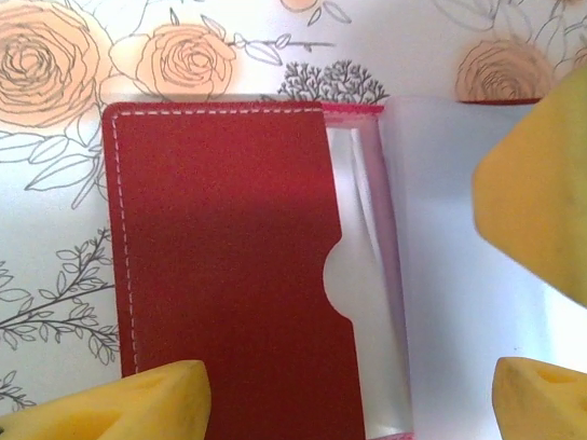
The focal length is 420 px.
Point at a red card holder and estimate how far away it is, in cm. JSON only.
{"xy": [227, 229], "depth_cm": 11.1}
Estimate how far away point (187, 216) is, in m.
0.109
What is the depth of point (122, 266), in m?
0.106
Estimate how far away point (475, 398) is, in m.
0.121
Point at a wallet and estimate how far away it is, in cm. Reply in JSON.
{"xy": [301, 252], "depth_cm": 11.6}
